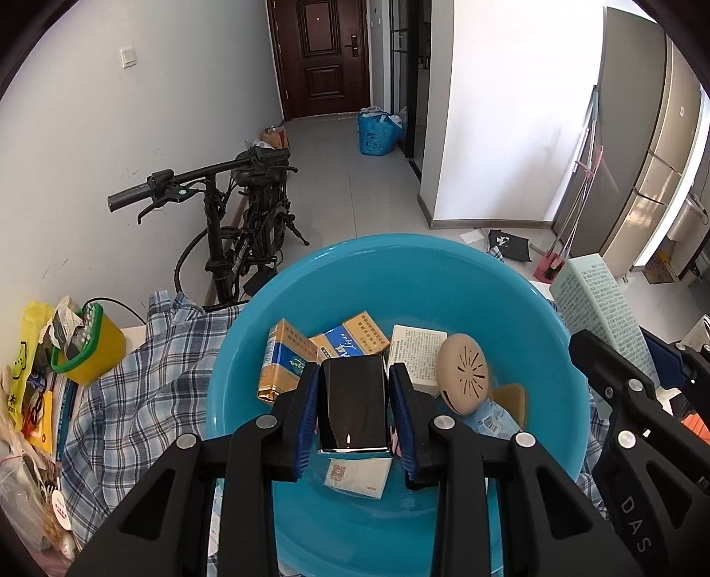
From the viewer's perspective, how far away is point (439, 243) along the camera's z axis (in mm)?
296

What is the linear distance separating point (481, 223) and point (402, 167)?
92.8cm

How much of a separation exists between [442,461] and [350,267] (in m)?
0.248

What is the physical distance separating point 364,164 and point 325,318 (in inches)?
85.98

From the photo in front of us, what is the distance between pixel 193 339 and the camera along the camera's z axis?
32.7cm

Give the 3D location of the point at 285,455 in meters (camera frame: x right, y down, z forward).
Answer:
(-0.019, 0.044, 0.066)

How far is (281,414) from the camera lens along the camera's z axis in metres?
0.083

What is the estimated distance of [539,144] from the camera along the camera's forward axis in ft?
3.541

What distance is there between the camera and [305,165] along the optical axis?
2.198m

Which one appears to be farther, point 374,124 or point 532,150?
point 374,124

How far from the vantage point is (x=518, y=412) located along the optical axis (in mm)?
223

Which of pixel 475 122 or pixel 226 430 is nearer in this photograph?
pixel 226 430

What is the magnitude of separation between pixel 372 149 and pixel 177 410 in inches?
98.08

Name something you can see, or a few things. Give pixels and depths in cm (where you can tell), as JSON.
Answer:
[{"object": "blue basin", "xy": [400, 249], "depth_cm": 29.8}, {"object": "shiny black box", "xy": [353, 409], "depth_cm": 10.2}, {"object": "plaid cloth", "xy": [147, 377], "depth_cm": 29.4}, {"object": "yellow bucket", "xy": [96, 351]}, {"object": "paper slip", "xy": [357, 477], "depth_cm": 21.6}, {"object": "bicycle", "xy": [240, 231], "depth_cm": 89.5}]

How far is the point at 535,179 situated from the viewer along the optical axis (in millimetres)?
1275

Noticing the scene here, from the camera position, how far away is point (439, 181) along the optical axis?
1334 millimetres

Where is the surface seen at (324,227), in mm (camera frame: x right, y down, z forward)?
(-186, -447, 1640)

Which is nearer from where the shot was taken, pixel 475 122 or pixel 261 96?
pixel 475 122
